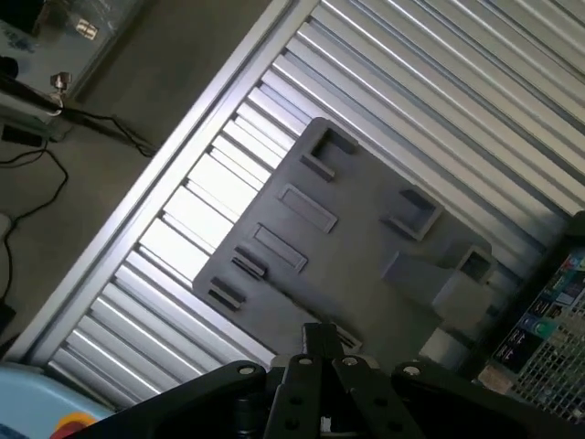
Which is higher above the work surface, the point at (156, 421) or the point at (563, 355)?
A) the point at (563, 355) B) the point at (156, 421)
B
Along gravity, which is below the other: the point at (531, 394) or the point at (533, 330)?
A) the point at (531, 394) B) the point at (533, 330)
B
